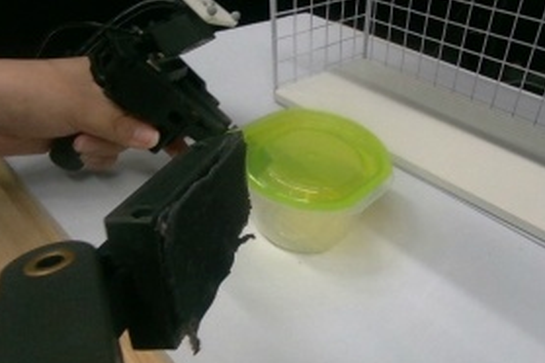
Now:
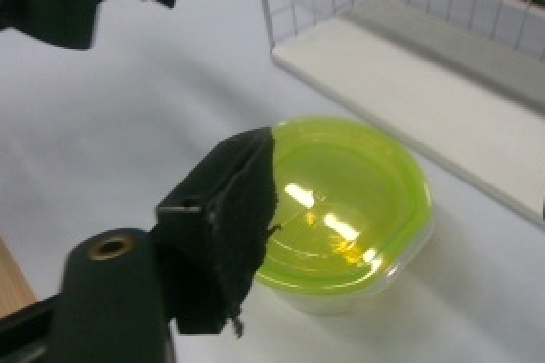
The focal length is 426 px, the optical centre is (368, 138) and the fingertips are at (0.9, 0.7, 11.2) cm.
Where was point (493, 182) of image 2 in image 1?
[458, 184]
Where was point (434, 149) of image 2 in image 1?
[406, 159]
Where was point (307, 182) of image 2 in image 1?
[295, 152]
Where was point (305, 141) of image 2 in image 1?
[297, 125]
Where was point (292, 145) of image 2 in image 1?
[284, 127]
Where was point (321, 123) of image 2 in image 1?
[312, 114]
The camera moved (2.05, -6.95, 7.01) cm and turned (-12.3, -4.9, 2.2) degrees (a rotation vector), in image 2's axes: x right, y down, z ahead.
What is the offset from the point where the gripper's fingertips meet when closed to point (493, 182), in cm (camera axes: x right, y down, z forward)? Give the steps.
Same point in image 1: (458, 184)
Lens distortion: small
Corrected for the turn = (458, 184) rotated by (12.3, 4.9, -2.2) degrees = (497, 88)
Disparity in y = 88 − 182 = -94 px
Pixels from centre = 88 − 138 = -50 px
Depth = (focal length × move down − pixels from centre × move ahead) ÷ disparity = (426 × (-6.95) − (-50) × 7.01) ÷ (-94) = (-2960.7 − (-350.5)) ÷ (-94) = -2610.2 ÷ (-94) = 27.8 cm
Right of the camera = (x − centre x) × depth ÷ focal length = (493 − 368) × 27.8 ÷ 426 = 8.2 cm
Down from the camera = (y − centre y) × depth ÷ focal length = (182 − 138) × 27.8 ÷ 426 = 2.9 cm
From the fingertips = (right, down, depth) − fingertips = (8.2, 2.9, 27.8) − (0.9, 0.7, 11.2) = (7.3, 2.2, 16.6) cm
Between the fingers? no
